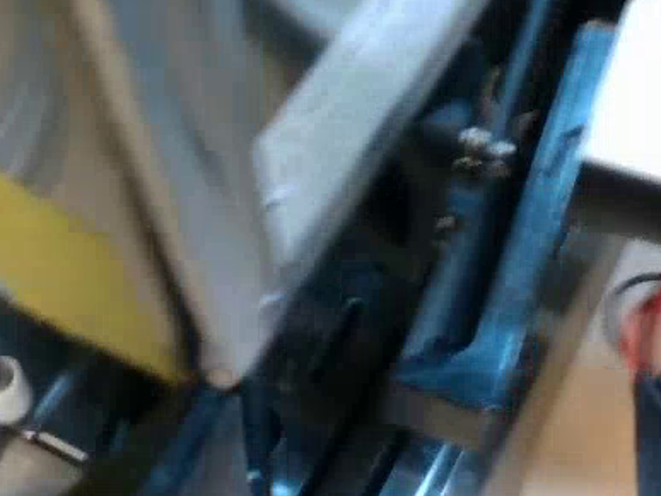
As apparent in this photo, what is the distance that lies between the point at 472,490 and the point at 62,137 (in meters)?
0.227

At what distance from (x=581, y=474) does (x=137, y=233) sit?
0.281m

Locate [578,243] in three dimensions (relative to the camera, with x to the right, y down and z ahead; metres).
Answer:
(0.080, -0.001, 0.329)

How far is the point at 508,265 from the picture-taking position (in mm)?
170

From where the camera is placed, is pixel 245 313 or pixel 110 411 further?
pixel 110 411

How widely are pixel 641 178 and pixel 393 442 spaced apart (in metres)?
0.135

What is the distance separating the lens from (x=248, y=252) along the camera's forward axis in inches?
4.05

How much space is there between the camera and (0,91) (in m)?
0.084

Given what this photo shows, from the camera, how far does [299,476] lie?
293mm

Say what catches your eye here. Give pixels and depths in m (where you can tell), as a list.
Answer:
- espresso machine (380, 86)
- yellow label (21, 240): 0.107 m

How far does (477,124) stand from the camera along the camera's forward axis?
0.184 m

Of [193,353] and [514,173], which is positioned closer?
[193,353]

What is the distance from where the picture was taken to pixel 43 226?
10.0 cm

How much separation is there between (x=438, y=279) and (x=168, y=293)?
85mm

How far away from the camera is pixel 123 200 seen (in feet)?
0.286

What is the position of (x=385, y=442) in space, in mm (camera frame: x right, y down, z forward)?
(16, 55, 296)

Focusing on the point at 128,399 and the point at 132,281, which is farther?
the point at 128,399

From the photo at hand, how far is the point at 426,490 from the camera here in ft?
0.945
